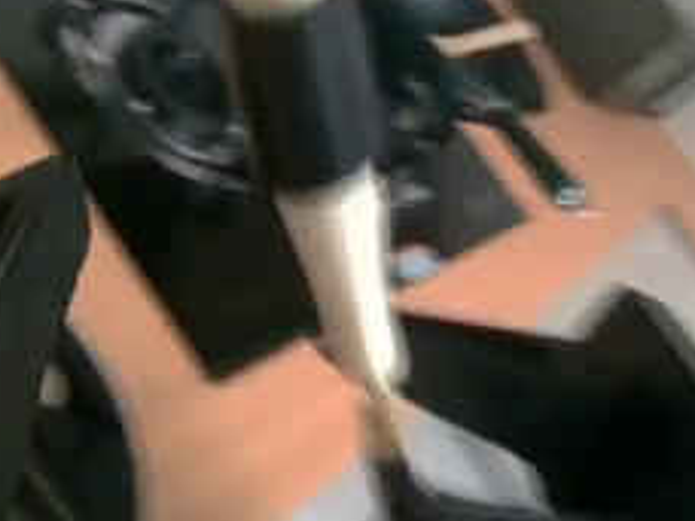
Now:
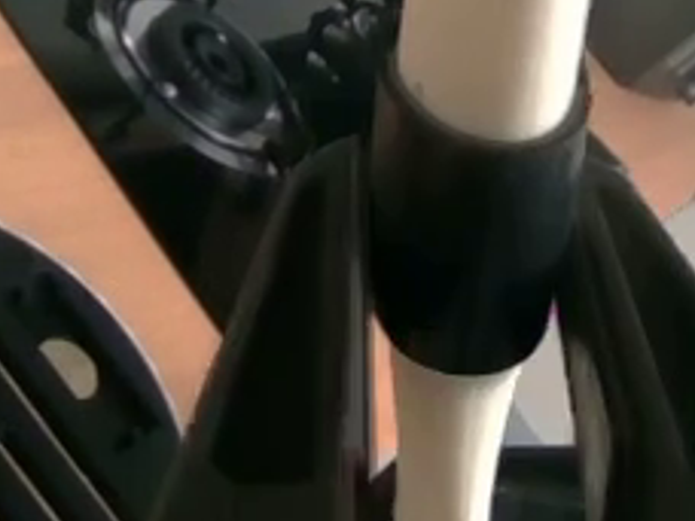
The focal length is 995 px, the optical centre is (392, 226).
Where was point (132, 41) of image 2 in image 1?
[102, 57]
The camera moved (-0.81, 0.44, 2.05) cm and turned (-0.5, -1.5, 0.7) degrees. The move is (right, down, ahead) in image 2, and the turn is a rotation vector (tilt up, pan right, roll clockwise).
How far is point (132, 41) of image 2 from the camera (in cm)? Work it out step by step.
Match in image 1: (102, 57)
Lens distortion: small
With the camera's turn undone = (102, 57) rotated by (0.5, 1.5, -0.7) degrees = (128, 53)
Shift in y = 53 - 41 = 12 px
Pixels from centre = 53 - 226 = -173 px
Depth = (focal length × move down - pixels from centre × move ahead) / shift = (995 × 0.44 - (-173) × 2.05) / 12 = (437.8 - (-354.65)) / 12 = 792.45 / 12 = 66.0 cm
